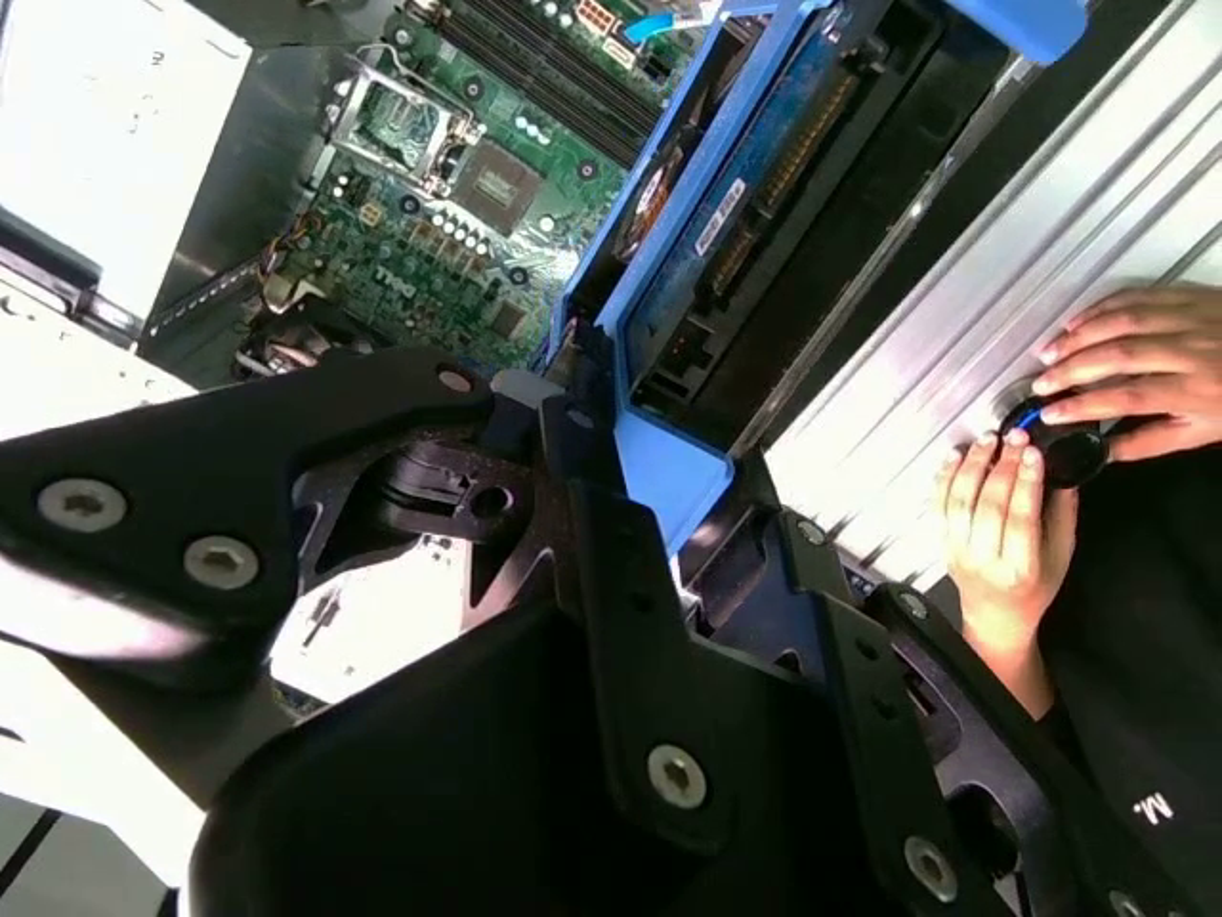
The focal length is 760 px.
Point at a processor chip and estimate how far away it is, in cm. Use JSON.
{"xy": [499, 186], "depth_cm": 43.2}
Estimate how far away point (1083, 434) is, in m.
0.465
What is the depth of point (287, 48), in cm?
30.6
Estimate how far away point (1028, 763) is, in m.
0.096
